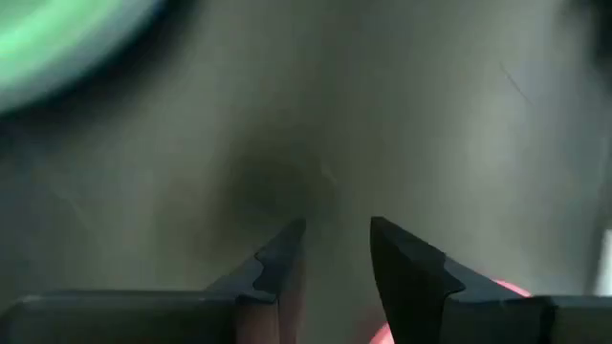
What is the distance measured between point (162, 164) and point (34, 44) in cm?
7.2

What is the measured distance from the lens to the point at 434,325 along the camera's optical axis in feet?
0.20

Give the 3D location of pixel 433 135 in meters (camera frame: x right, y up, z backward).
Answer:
(0.075, 0.024, -0.185)

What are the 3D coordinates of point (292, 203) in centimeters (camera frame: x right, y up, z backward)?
(-0.9, -1.5, -16.9)

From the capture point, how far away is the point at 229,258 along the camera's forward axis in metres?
0.16

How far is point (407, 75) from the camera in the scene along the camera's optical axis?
0.18 m

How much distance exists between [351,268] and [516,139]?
0.14m

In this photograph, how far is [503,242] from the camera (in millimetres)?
199

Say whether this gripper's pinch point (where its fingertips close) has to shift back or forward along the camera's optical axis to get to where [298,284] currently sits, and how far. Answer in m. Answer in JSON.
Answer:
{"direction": "back", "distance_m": 0.024}

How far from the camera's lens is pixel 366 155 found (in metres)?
0.18

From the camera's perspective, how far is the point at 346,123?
17.4cm

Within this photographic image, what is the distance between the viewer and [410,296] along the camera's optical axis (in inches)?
2.88

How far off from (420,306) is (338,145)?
0.376 ft

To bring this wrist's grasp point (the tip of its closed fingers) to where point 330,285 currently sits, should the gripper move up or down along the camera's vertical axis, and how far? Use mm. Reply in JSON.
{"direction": "down", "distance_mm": 43}

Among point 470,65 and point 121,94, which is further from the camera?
point 470,65

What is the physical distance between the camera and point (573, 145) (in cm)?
20.5

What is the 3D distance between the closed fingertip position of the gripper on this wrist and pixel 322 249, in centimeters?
6.8

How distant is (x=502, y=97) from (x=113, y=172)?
0.745 ft

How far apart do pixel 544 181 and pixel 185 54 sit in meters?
0.23

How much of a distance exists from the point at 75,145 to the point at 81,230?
0.135ft

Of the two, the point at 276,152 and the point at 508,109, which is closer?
the point at 276,152

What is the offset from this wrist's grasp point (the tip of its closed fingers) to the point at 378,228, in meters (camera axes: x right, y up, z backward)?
(0.011, 0.002, 0.013)

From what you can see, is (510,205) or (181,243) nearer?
(181,243)

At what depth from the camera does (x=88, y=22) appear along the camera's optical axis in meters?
0.14

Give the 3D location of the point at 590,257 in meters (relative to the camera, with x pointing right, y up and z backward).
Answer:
(0.197, -0.058, -0.214)
